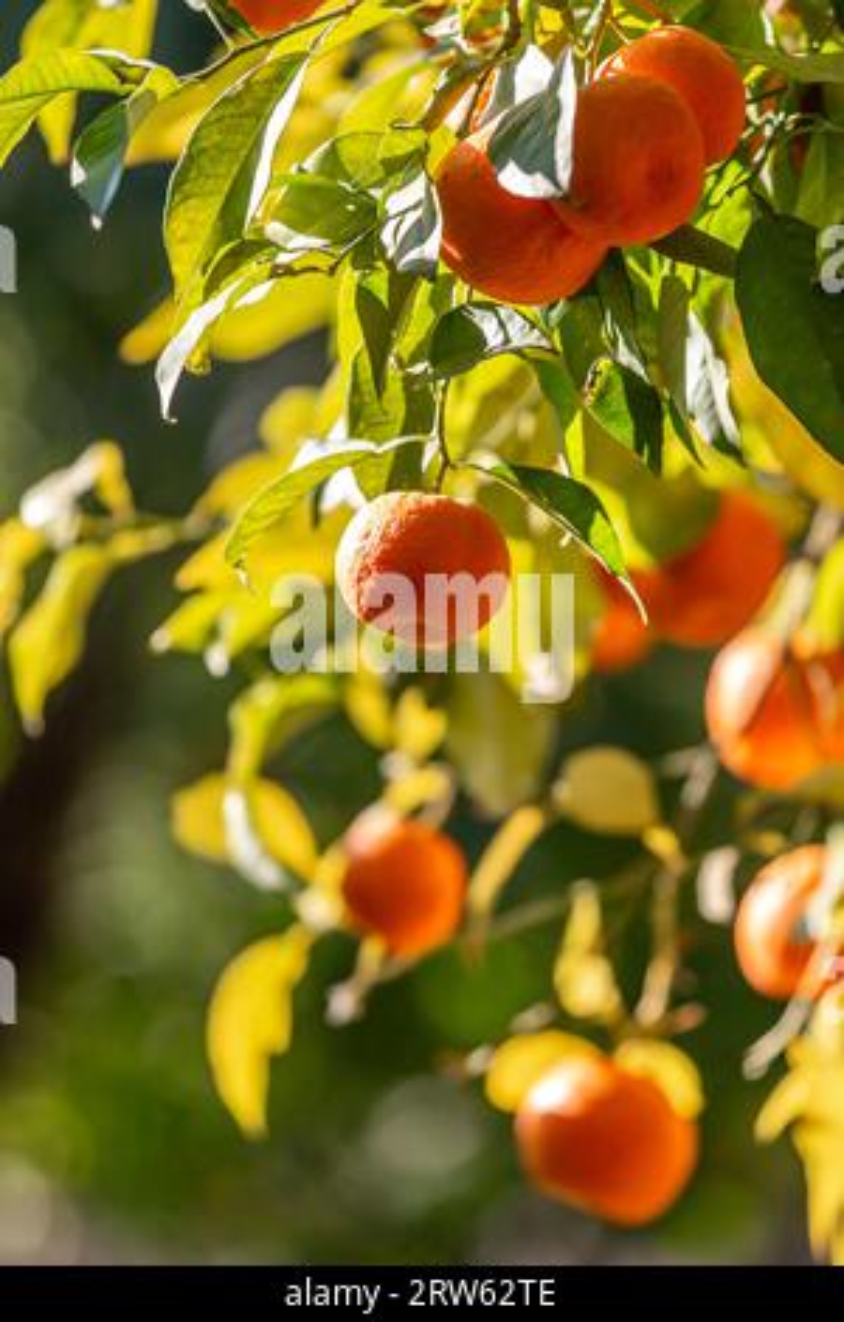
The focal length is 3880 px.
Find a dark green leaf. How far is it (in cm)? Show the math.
Location: (564, 507)
Edge pixels: (474, 465), (623, 558)
Size in the image = √((623 − 474)² + (558 − 465)²) = 176 px
True size ≈ 5.4 cm
Distance from the camera = focal length × true size ÷ size in the image = 3880 × 5.4 ÷ 176 = 119.0 cm
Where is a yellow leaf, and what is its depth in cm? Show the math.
Location: (254, 1022)
Edge pixels: (237, 1123), (274, 938)
Size in the image = √((274 − 237)² + (1123 − 938)²) = 189 px
True size ≈ 8.9 cm
Distance from the camera = focal length × true size ÷ size in the image = 3880 × 8.9 ÷ 189 = 182.7 cm
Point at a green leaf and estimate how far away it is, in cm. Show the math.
Location: (226, 167)
Edge pixels: (175, 291), (282, 57)
Size in the image = √((282 − 175)² + (291 − 57)²) = 257 px
True size ≈ 8.0 cm
Distance from the camera = focal length × true size ÷ size in the image = 3880 × 8.0 ÷ 257 = 120.8 cm
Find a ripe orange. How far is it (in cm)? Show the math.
Location: (606, 1140)
Edge pixels: (527, 1095), (682, 1188)
Size in the image = √((682 − 527)² + (1188 − 1095)²) = 181 px
True size ≈ 7.8 cm
Distance from the camera = focal length × true size ÷ size in the image = 3880 × 7.8 ÷ 181 = 167.2 cm
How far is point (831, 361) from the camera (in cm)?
117.9
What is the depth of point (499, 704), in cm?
173.3
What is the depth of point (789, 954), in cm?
156.3
